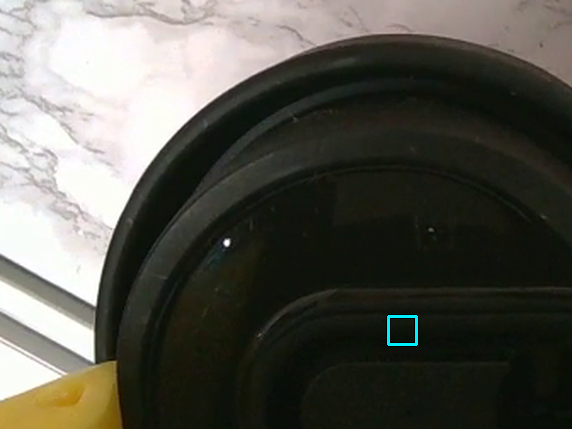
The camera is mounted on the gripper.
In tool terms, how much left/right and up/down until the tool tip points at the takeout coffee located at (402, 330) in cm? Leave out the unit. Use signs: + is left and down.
-0.2, -1.8
